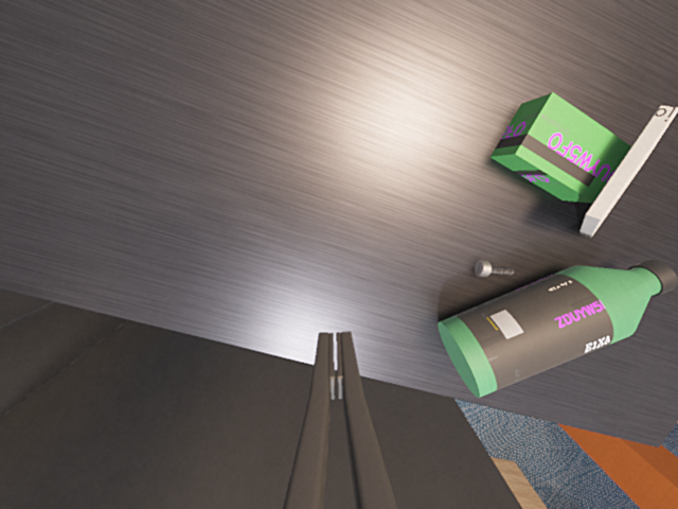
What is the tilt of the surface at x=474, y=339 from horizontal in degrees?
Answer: approximately 55°
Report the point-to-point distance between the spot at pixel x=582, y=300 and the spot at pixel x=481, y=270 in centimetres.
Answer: approximately 7.6 centimetres
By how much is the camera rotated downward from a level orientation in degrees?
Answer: approximately 74°
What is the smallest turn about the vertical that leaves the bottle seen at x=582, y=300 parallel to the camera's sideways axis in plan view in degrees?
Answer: approximately 23°
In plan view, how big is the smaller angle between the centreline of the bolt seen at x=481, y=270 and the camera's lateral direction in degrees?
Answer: approximately 7°
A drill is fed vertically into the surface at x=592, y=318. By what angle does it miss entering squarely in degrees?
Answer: approximately 23°
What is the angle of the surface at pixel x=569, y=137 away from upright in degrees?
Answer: approximately 90°
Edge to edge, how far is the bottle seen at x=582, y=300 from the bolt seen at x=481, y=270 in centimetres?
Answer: approximately 1.4 centimetres
